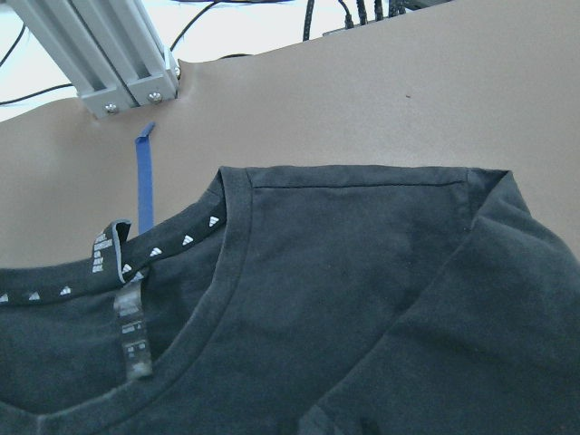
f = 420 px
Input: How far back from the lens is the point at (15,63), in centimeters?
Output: I'd estimate 54.1cm.
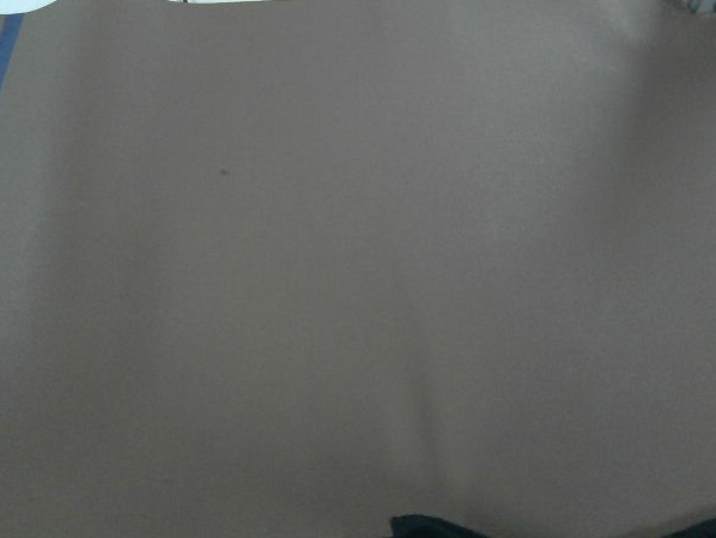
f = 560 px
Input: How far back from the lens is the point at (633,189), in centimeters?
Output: I'd estimate 25.4cm.
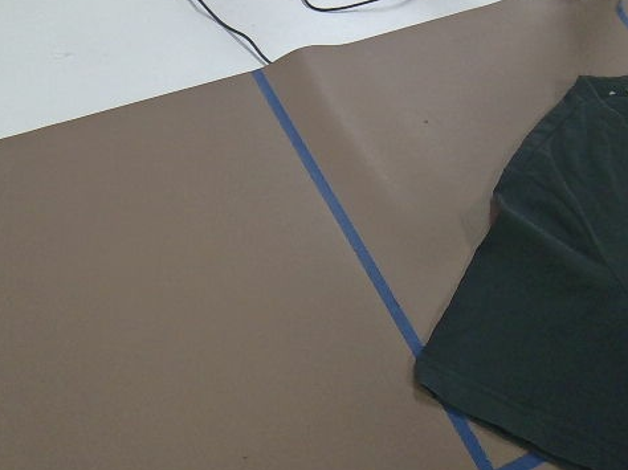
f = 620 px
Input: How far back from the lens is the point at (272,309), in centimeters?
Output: I'd estimate 45.7cm.
